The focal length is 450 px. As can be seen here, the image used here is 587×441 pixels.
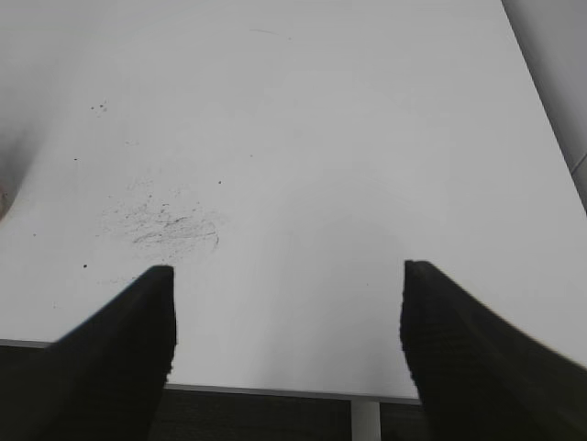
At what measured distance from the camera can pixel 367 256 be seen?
38.5 centimetres

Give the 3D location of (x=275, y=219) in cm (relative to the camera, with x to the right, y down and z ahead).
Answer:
(-1.8, 1.4, 40.6)

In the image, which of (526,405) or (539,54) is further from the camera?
(539,54)

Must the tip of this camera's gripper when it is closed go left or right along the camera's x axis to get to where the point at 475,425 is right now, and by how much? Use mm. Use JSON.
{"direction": "right", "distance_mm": 32}

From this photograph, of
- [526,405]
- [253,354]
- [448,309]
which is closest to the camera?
[526,405]

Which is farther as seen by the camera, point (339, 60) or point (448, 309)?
point (339, 60)

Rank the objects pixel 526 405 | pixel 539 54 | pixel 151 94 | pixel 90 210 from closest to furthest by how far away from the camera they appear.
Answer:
pixel 526 405, pixel 90 210, pixel 151 94, pixel 539 54

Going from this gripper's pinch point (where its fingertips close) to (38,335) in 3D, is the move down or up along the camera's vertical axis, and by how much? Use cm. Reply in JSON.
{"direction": "down", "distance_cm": 7.3}

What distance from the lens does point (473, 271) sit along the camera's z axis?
0.381 metres

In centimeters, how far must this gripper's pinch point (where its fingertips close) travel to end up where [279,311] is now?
24.1

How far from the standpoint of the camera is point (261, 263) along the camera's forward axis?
14.92 inches

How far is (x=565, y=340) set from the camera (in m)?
0.349

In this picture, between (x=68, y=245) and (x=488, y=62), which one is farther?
(x=488, y=62)

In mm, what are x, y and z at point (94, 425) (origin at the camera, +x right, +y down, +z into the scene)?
(-33, 36, 74)

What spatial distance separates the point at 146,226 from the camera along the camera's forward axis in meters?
0.398

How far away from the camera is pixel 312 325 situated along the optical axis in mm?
348

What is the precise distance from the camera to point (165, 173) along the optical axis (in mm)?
434

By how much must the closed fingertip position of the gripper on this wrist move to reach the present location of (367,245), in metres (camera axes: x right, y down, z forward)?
(0.064, 0.011, 0.271)

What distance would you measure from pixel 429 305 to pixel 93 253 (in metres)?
0.345

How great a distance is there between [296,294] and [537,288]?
0.650 ft

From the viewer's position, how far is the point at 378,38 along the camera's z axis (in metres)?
0.575

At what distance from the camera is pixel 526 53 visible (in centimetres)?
60.9

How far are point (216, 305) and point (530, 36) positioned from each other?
0.549 metres

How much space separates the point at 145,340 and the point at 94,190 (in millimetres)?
360

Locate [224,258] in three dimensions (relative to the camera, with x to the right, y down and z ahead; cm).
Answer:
(-6.1, 4.7, 38.1)

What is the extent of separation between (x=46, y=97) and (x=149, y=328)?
0.481 metres

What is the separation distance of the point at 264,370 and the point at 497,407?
0.277 m
